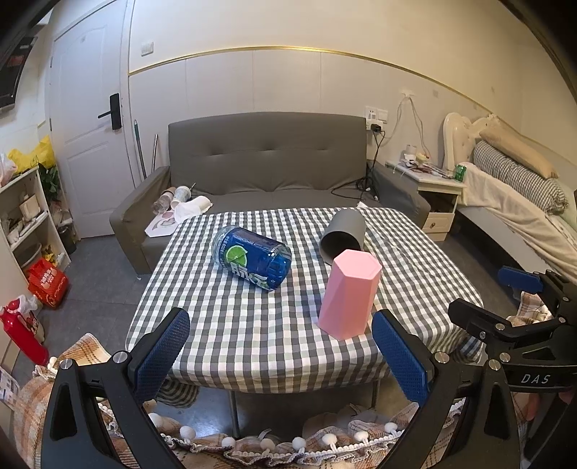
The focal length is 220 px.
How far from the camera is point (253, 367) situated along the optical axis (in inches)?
8.71

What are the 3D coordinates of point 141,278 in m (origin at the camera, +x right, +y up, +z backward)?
(-0.783, -0.180, -1.060)

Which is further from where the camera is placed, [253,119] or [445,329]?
[253,119]

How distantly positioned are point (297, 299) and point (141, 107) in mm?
1468

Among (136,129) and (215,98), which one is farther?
(215,98)

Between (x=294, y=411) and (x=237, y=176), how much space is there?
1.15 metres

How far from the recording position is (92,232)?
1397 millimetres

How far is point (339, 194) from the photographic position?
1172 millimetres

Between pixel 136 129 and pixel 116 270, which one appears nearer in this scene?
pixel 136 129

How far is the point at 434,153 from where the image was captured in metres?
1.31

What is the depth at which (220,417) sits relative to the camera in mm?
538

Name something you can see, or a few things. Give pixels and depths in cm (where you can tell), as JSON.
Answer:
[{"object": "blue bottle", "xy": [252, 258], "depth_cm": 30.0}, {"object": "pink cup", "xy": [349, 294], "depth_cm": 21.6}, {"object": "grey cup", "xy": [343, 236]}]

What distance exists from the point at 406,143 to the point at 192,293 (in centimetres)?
161.9

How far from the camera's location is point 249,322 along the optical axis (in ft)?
0.90

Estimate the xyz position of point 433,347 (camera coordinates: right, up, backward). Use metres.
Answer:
(0.233, -0.155, -0.253)

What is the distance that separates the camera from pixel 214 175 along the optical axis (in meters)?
1.17

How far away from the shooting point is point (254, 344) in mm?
247

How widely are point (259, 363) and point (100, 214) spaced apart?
1835mm
